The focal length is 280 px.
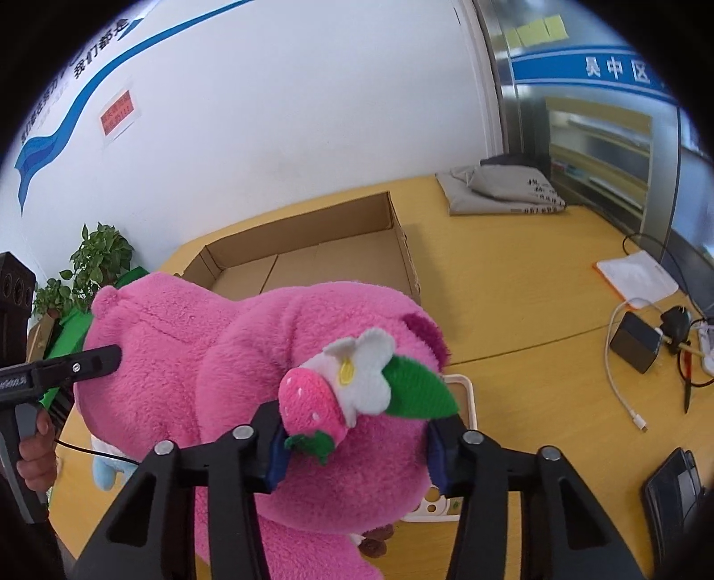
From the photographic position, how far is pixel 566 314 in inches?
11.63

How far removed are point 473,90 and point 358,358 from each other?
104.9 cm

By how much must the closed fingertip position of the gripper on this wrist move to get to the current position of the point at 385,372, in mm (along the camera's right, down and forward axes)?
(7, -17, -47)

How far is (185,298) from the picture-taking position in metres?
0.17

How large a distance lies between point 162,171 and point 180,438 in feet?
3.90

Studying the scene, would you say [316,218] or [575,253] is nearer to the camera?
[575,253]

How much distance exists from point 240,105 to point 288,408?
3.428 feet

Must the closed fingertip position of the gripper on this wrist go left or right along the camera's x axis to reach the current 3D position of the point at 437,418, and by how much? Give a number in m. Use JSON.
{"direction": "right", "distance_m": 0.027}

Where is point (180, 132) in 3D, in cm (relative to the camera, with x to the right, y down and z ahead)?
(-68.6, -68.1, 72.7)

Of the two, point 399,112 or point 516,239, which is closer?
point 516,239

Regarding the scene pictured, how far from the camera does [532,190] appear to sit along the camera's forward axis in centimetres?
53.9

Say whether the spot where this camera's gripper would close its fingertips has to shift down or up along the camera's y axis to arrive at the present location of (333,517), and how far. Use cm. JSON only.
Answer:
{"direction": "down", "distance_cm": 4.3}

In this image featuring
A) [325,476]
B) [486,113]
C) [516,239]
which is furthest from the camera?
[486,113]

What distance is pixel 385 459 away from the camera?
0.09 meters

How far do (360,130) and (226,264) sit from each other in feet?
2.05

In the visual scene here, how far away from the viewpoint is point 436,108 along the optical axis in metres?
0.73

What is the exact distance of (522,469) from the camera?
0.203 feet

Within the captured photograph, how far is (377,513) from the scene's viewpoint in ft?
0.27

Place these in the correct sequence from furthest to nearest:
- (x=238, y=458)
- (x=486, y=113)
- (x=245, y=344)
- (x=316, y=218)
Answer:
(x=486, y=113) > (x=316, y=218) > (x=245, y=344) > (x=238, y=458)

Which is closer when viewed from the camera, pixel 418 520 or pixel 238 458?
pixel 238 458

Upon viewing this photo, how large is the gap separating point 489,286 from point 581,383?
0.20 meters

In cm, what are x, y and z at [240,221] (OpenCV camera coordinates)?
(-47.7, -35.5, 99.9)

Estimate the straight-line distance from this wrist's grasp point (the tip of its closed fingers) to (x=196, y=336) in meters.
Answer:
0.11

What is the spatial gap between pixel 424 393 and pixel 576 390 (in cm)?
26.1

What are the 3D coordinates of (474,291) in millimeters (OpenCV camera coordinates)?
(168, -25, 376)

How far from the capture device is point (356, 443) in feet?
0.29

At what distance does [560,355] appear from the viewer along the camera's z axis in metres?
0.26
